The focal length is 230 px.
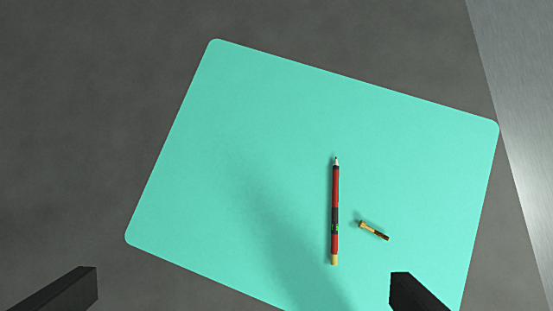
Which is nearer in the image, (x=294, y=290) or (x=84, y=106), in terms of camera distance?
(x=294, y=290)

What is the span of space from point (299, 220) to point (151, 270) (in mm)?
215

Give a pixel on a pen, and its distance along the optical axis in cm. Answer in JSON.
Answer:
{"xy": [334, 214], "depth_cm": 30.8}

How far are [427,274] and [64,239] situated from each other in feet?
1.644

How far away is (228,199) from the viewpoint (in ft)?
1.077

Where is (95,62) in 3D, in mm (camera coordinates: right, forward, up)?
(-296, 379, 152)

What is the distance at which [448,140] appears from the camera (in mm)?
325

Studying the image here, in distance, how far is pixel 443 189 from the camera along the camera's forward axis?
0.314 meters

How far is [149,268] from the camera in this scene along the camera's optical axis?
319 mm

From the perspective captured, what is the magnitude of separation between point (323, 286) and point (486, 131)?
0.309 m

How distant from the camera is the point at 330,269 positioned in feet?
1.001

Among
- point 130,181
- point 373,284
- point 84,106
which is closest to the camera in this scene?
point 373,284

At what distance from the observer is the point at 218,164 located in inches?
13.29

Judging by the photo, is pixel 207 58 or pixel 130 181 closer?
pixel 130 181

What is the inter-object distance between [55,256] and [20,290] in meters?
0.064

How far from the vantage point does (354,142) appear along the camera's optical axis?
332 mm

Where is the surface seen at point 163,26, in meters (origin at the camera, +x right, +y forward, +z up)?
(-0.187, 0.383, 0.214)

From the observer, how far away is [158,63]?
1.219 ft

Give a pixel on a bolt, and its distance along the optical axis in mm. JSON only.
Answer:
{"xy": [371, 230], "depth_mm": 302}
